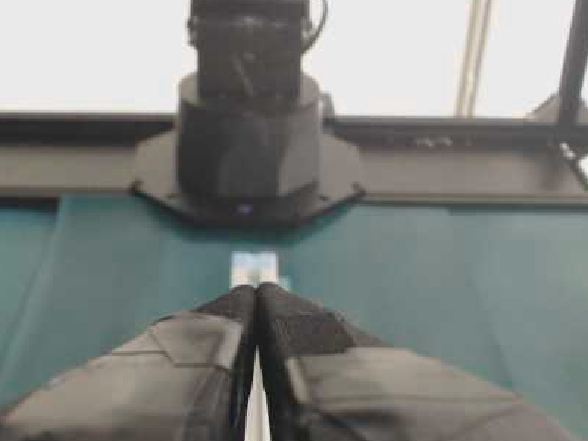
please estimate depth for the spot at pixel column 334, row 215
798mm
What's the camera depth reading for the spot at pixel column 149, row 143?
905mm
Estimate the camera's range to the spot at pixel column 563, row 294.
700mm
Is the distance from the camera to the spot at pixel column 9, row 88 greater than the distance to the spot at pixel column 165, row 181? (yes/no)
Yes
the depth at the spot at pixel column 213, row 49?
746mm
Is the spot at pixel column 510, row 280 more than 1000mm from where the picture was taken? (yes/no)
No
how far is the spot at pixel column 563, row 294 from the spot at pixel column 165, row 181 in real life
352mm
